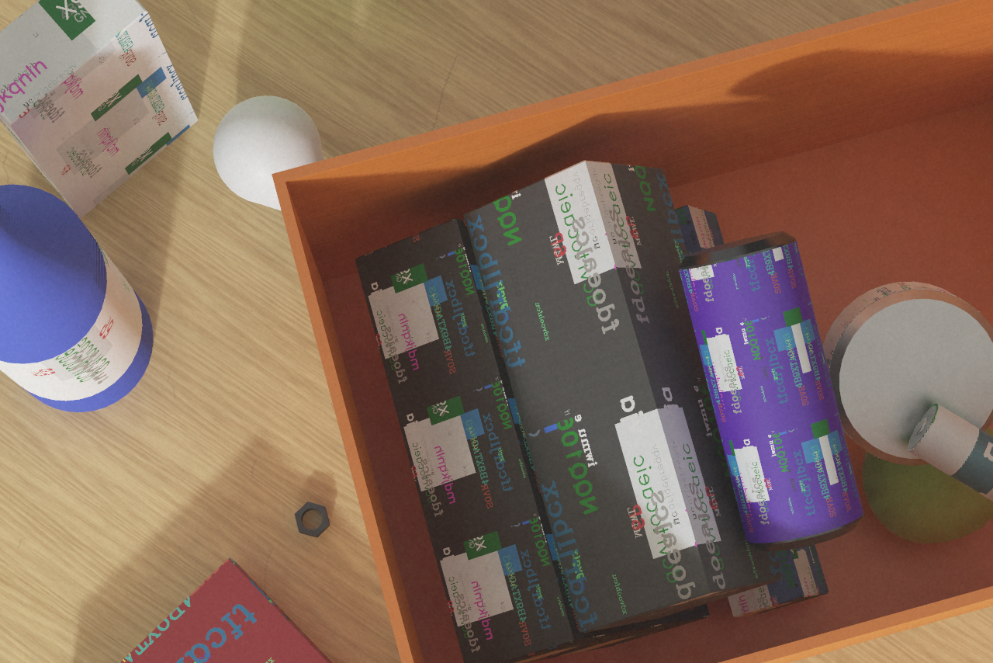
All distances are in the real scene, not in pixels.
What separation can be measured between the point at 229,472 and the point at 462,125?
0.926 feet

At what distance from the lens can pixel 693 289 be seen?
105.0cm

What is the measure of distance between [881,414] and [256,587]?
1.058 ft

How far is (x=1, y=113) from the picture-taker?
1.094m

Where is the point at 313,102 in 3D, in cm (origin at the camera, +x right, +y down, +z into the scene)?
(-9.8, -12.2, 128.8)

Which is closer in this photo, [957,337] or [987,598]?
[987,598]

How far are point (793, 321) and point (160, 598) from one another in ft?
1.270

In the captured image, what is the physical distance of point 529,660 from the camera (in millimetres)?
1128

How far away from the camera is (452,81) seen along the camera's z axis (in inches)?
50.77

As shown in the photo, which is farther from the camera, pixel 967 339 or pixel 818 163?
pixel 818 163

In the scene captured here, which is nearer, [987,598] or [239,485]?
[987,598]

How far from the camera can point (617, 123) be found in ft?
3.649

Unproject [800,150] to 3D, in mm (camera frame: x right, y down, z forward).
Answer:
(160, -95, 1274)

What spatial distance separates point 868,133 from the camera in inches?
50.28

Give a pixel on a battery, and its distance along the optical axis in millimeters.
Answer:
(955, 449), 1119 millimeters

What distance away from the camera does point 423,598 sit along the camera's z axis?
123.6cm

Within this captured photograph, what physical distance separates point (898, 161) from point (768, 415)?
28.5cm

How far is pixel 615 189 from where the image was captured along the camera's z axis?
1.088m

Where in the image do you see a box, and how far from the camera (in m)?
(614, 393), 1.066 m
